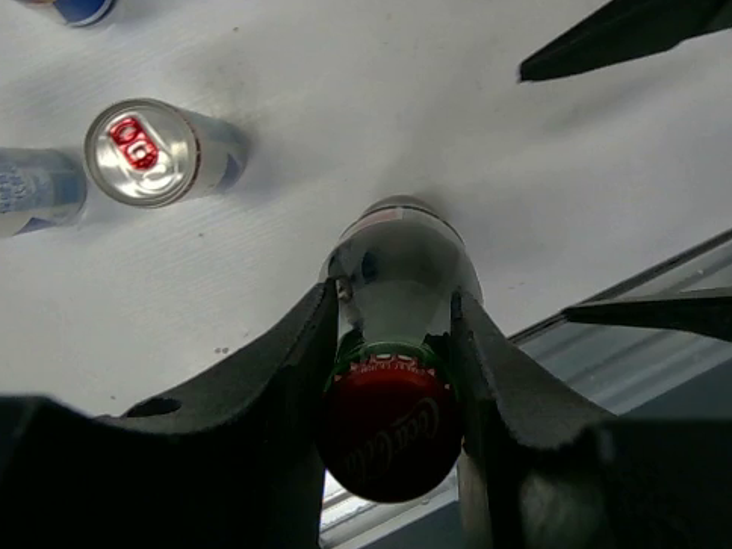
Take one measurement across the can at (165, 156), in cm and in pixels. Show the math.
True span ≈ 4.8 cm
Endpoints: (165, 103), (165, 204)
Span in pixels = 204 - 103 = 101 px
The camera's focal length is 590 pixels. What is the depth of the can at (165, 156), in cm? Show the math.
Depth = focal length × true span / span in pixels = 590 × 4.8 / 101 = 28.0 cm
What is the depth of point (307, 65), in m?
0.408
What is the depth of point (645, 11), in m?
0.173
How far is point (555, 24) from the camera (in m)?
0.426
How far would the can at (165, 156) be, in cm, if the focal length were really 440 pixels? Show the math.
Depth = focal length × true span / span in pixels = 440 × 4.8 / 101 = 20.9 cm
